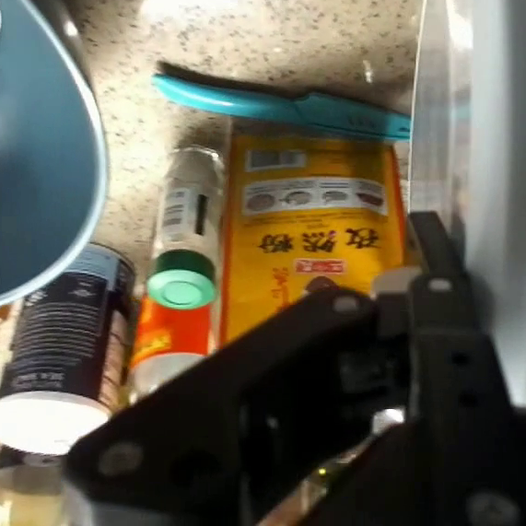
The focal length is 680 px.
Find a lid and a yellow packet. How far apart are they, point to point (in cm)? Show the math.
Lid: pixel (181, 285), depth ≈ 40.8 cm
Yellow packet: pixel (315, 204), depth ≈ 43.4 cm
Gap in the image plane ≈ 9.4 cm
Depth gap = 43.4 - 40.8 = 2.6 cm
Total distance = √(gap in the image plane² + depth gap²) = √(9.4² + 2.6²) = 9.8 cm
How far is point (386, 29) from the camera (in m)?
0.418
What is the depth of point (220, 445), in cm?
8.9
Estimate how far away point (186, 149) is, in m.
0.479
